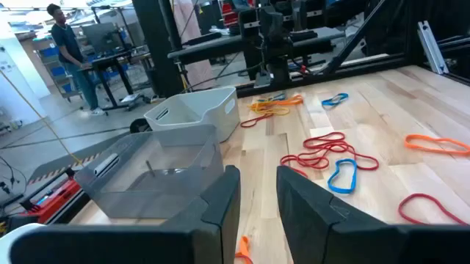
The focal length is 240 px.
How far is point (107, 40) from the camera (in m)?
4.120
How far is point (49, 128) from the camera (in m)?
4.360
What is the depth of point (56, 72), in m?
5.405
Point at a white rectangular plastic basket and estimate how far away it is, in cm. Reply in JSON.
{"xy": [169, 114], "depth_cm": 61.6}
